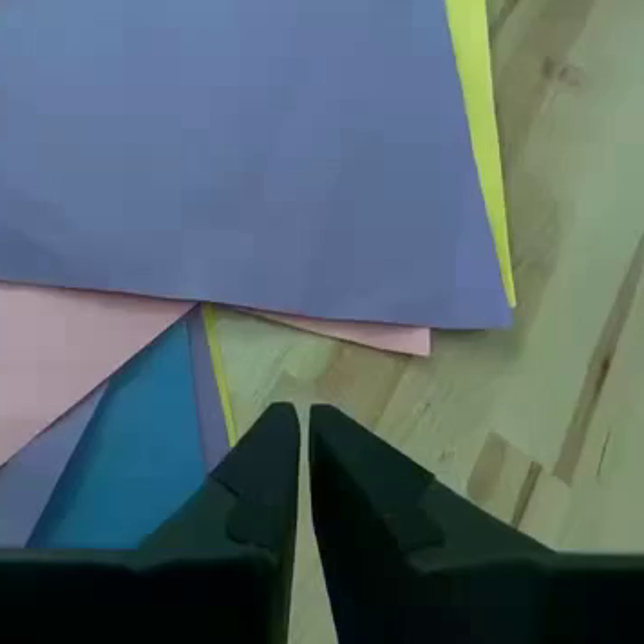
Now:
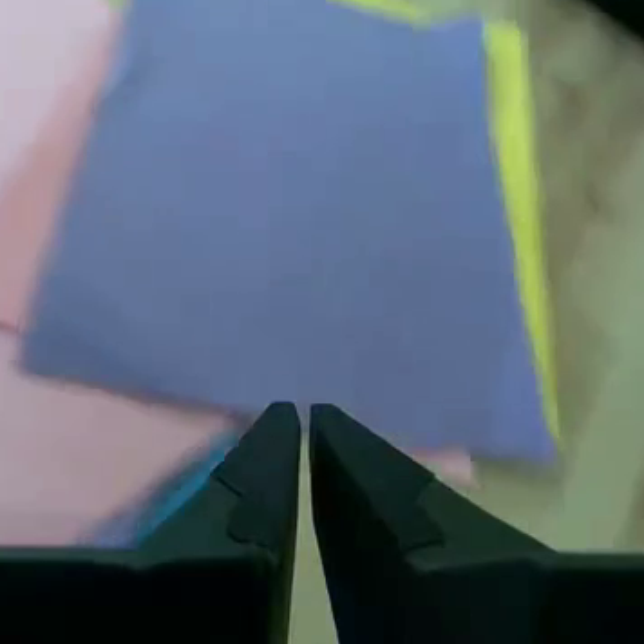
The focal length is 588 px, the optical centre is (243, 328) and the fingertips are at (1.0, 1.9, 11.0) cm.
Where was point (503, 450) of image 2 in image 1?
[461, 325]
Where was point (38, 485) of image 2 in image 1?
out of view
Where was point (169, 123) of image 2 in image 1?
out of view
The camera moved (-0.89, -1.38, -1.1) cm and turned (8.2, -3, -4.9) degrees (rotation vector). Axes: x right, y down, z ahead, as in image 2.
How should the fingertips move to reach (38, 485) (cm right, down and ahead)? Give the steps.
In image 1: out of view, so can't triangulate
Depth ≈ 21.1 cm
Right of the camera = (x - centre x) * depth / focal length = (38 - 243) * 21.1 / 588 = -7.4 cm
Down from the camera = (y - centre y) * depth / focal length = (485 - 328) * 21.1 / 588 = 5.6 cm
Offset = (right, down, depth) - fingertips = (-7.4, 5.6, 21.1) - (1.0, 1.9, 11.0) = (-8.4, 3.7, 10.1) cm
Is that point where the fingertips would close? no
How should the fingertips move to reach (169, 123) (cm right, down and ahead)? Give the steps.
In image 1: out of view, so can't triangulate
Depth ≈ 31.1 cm
Right of the camera = (x - centre x) * depth / focal length = (169 - 243) * 31.1 / 588 = -3.9 cm
Down from the camera = (y - centre y) * depth / focal length = (123 - 328) * 31.1 / 588 = -10.8 cm
Offset = (right, down, depth) - fingertips = (-3.9, -10.8, 31.1) - (1.0, 1.9, 11.0) = (-4.9, -12.7, 20.1) cm
Is that point where the fingertips would close? no
